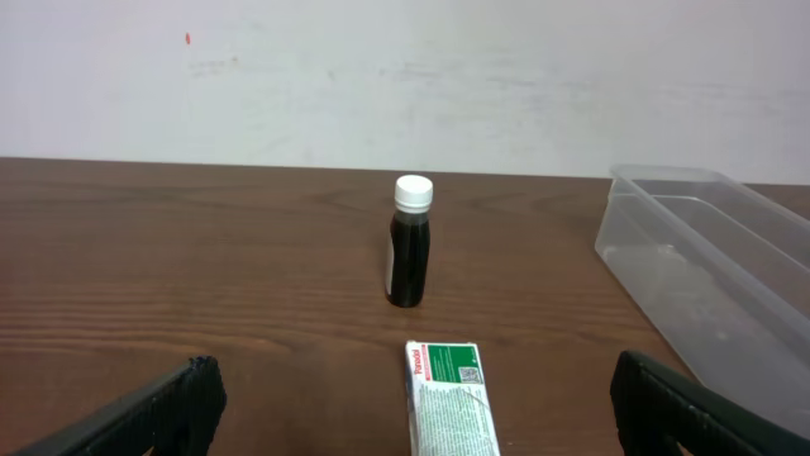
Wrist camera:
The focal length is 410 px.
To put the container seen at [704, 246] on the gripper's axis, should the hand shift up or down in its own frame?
down
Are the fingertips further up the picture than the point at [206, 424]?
yes
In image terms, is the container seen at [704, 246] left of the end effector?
no
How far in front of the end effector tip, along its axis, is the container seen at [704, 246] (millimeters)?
200 millimeters
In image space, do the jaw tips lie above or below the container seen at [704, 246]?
below
